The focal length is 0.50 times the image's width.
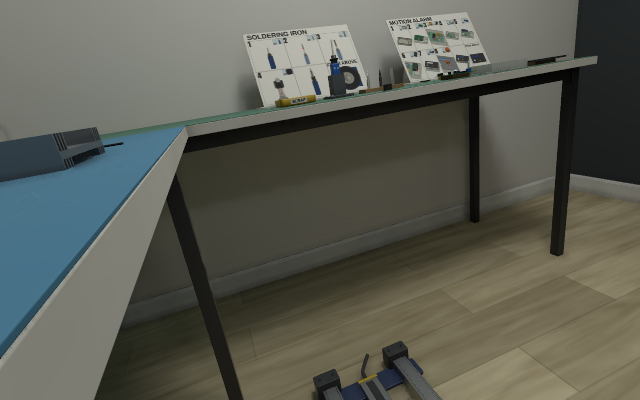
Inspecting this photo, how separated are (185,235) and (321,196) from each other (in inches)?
34.70

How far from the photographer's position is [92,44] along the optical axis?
1.147m

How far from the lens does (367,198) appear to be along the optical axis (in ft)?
5.495

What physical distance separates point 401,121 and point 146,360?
1487 millimetres

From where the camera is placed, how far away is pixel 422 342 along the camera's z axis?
1.085 metres

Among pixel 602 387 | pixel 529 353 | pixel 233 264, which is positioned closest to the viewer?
pixel 602 387

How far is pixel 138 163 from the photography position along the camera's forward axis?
224 millimetres

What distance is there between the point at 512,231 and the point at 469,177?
36.5cm

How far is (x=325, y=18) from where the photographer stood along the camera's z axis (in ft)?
4.560

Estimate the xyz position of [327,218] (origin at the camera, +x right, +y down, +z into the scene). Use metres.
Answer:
(0.037, 0.091, 1.625)

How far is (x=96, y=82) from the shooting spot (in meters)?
1.177

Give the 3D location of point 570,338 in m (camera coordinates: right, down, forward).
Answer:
(0.768, 0.425, 1.011)

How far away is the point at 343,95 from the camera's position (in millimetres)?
1021

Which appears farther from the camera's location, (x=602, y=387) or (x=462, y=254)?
(x=462, y=254)

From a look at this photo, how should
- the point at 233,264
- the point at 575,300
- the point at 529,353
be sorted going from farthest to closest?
the point at 233,264
the point at 575,300
the point at 529,353

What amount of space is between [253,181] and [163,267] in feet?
1.745

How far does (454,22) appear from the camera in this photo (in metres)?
1.458

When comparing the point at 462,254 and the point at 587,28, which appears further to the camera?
the point at 587,28

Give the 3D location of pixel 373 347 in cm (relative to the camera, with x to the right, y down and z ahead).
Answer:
(17.8, 49.1, 109.7)

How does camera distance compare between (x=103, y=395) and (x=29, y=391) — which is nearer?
(x=29, y=391)

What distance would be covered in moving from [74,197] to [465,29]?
5.562 feet

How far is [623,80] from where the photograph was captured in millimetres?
1721

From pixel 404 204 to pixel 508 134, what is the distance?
755 mm
